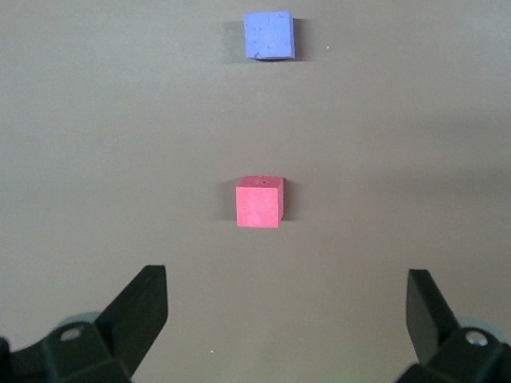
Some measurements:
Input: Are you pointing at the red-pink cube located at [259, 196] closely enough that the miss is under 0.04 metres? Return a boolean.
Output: False
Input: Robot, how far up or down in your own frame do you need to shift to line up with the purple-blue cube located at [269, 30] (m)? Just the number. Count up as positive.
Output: 0.171
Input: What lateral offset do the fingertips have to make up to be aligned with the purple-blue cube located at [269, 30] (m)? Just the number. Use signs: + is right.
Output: -0.049
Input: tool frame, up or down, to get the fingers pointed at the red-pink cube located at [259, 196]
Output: down
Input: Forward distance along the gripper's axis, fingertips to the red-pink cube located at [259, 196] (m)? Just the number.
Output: 0.409
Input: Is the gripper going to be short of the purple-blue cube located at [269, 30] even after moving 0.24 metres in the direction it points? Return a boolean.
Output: True
